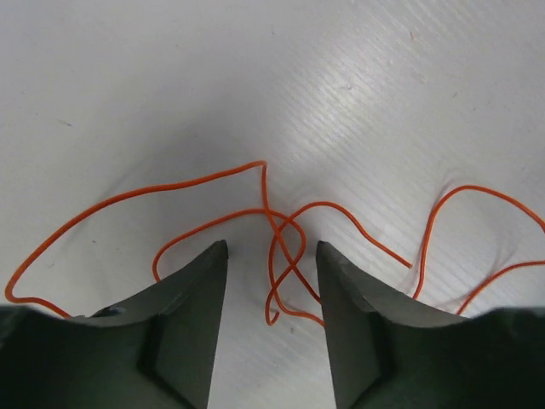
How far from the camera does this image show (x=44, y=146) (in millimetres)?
139

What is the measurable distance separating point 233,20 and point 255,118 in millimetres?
39

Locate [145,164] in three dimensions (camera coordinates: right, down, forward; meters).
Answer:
(-0.055, -0.019, 0.143)

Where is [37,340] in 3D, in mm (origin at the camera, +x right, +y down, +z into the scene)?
(-26, 14, 36)

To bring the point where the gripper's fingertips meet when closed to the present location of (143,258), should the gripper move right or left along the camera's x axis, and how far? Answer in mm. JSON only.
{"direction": "left", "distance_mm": 58}

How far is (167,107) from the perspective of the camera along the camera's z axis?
0.14 m

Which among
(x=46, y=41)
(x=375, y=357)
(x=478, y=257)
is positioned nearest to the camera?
(x=375, y=357)

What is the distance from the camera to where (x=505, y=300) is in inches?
6.44

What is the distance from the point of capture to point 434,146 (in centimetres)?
14.4

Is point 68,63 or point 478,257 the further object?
point 478,257

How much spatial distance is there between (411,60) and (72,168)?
14.9 centimetres

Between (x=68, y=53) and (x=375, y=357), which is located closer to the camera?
(x=375, y=357)

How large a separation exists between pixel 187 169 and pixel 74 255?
0.219ft

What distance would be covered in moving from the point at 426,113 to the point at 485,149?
32 mm

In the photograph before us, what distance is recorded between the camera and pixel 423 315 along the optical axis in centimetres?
6.9

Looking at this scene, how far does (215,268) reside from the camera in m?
0.12

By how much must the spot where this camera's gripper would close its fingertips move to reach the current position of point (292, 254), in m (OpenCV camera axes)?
(0.010, 0.003, 0.005)

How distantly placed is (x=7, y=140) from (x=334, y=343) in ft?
0.50

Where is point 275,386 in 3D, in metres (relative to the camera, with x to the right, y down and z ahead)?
(0.000, 0.091, 0.172)

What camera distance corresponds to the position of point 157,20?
12.9 cm

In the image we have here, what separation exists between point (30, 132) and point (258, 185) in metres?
0.10

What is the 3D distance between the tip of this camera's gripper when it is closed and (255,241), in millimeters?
8

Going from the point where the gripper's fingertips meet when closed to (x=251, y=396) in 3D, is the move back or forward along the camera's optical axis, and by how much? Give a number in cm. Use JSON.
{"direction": "forward", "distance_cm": 2.3}

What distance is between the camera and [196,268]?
0.352 feet

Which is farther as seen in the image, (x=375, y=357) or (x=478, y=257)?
(x=478, y=257)

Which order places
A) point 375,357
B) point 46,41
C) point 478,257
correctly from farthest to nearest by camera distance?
1. point 478,257
2. point 46,41
3. point 375,357

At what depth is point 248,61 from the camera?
13.4cm
